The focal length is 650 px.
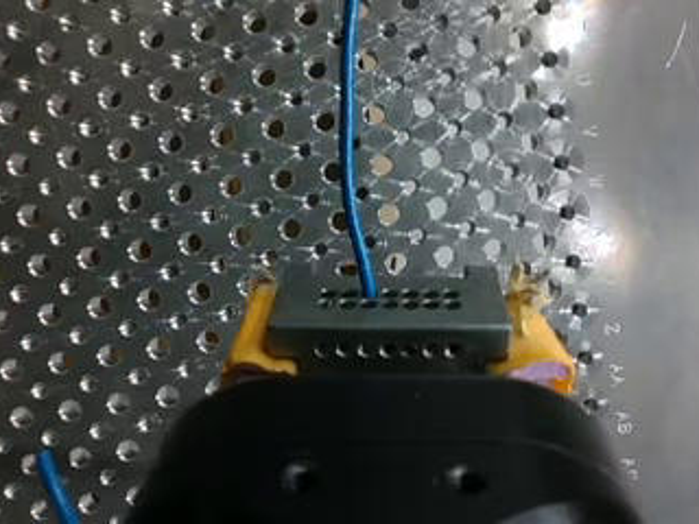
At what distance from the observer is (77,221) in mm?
267

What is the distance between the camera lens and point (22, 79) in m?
0.264

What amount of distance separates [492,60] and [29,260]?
0.657 ft

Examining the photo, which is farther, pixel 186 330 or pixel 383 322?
pixel 186 330

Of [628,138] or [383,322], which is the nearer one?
[383,322]

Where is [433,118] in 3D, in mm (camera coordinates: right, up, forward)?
(33, 57, 258)

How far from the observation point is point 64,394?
0.897 ft

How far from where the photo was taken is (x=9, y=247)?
26.9cm

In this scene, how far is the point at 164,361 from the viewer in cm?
27.1

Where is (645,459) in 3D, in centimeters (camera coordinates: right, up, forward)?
(12.3, -8.2, 26.6)

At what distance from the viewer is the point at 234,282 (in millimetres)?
267

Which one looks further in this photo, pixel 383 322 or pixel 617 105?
pixel 617 105

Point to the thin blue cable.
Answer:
(352,164)

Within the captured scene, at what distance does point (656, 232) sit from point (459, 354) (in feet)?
0.590

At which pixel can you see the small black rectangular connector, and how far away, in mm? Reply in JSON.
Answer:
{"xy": [383, 326], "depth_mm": 113}

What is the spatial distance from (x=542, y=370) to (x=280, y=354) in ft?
0.152

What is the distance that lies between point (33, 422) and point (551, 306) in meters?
0.217

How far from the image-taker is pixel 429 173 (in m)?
0.260

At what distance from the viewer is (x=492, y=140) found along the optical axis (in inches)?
10.16
